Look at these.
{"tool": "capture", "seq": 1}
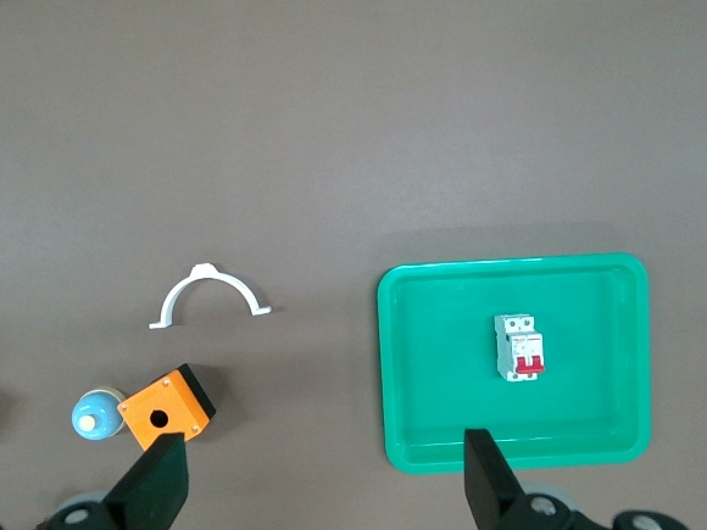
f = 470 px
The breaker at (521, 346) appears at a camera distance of 536 millimeters.
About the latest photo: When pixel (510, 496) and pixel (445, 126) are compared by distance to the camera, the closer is pixel (510, 496).
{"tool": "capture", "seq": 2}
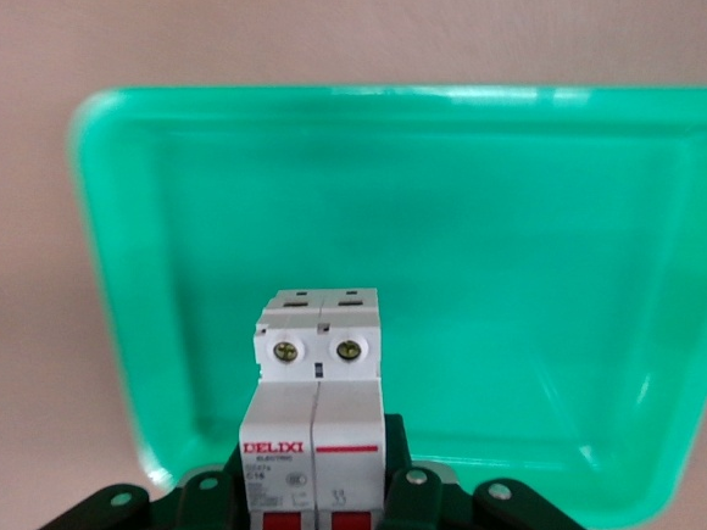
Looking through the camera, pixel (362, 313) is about 145 millimeters away.
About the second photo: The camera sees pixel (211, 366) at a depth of 304 millimeters.
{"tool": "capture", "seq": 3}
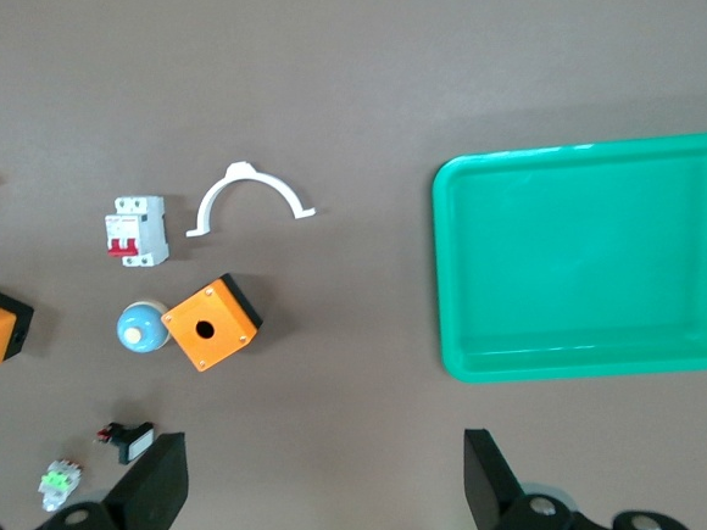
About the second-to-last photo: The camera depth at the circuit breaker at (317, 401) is 127 millimeters.
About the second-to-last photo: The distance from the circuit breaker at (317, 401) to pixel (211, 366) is 197 millimeters.
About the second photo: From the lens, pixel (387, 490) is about 122 millimeters away.
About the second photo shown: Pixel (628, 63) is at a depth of 217 millimeters.
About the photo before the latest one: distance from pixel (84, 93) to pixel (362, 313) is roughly 204 millimeters
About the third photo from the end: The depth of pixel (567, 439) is 602 millimeters.
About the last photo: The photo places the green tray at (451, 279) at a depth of 529 millimeters.
